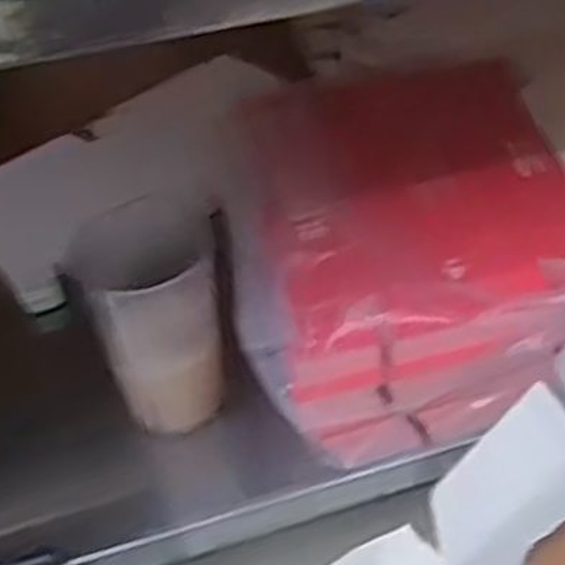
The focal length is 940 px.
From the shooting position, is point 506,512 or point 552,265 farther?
point 552,265

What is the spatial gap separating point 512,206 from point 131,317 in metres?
0.275

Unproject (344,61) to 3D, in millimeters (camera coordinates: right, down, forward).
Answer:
(58, -213, 892)

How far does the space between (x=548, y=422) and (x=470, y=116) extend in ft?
1.305

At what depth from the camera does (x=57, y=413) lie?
79.6 centimetres

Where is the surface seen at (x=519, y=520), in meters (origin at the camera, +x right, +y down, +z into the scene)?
(0.104, 0.104, 0.417)

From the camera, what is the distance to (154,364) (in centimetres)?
60.7

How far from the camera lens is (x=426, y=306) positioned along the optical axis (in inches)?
23.57

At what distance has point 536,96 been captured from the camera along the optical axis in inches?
32.12

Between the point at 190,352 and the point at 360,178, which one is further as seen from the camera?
the point at 360,178

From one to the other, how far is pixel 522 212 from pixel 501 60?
0.727 ft

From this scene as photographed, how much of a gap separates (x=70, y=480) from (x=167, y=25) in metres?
0.365

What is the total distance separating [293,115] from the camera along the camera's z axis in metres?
0.797

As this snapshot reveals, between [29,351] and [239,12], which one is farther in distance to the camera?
[29,351]

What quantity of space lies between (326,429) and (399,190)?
0.616ft

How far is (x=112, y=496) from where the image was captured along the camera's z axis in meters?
0.773

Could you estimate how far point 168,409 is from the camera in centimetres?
62.2

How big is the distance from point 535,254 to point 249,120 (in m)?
0.288

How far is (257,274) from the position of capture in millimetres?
638

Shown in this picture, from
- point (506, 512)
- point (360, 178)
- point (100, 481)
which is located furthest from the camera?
point (100, 481)

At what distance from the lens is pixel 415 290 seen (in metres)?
0.613

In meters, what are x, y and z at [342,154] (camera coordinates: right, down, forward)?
(0.047, -0.100, 0.730)

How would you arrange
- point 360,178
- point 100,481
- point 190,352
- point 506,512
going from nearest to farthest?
point 506,512 < point 190,352 < point 360,178 < point 100,481
